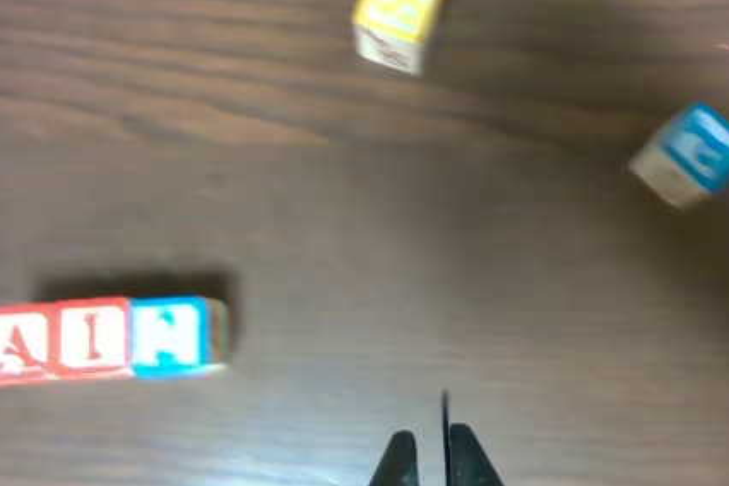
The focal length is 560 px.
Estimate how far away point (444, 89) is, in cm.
26.8
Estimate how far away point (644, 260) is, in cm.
26.1
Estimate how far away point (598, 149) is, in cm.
26.7
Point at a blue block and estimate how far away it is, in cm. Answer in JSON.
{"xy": [692, 151], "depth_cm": 23.5}
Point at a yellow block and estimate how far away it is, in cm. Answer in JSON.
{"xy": [396, 17], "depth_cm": 23.9}
